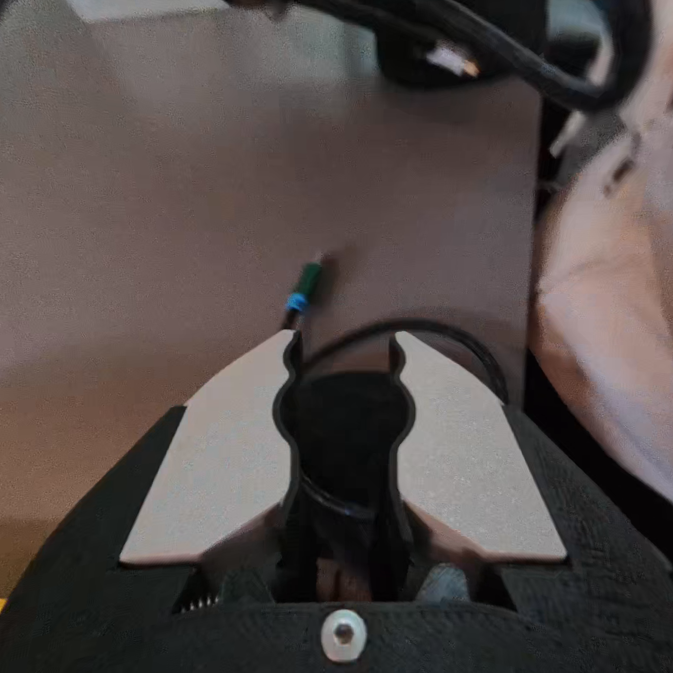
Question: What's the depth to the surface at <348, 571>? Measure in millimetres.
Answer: 177 mm

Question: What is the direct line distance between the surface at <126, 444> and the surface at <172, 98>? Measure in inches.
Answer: 11.8 in

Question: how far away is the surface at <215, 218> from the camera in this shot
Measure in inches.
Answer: 11.9 in

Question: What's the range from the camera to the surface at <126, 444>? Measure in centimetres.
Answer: 24.5 cm

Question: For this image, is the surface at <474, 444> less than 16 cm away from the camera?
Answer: yes

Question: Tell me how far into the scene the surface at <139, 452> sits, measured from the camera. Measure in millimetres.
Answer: 81 mm

